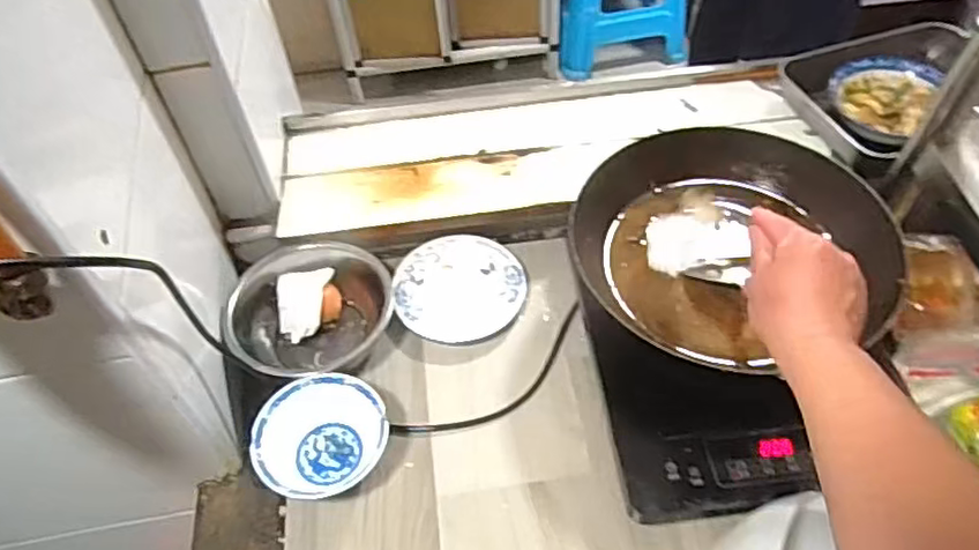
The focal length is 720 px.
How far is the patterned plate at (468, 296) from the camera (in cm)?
84.3
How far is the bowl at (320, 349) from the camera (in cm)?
80.2
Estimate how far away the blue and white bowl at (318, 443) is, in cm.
70.7
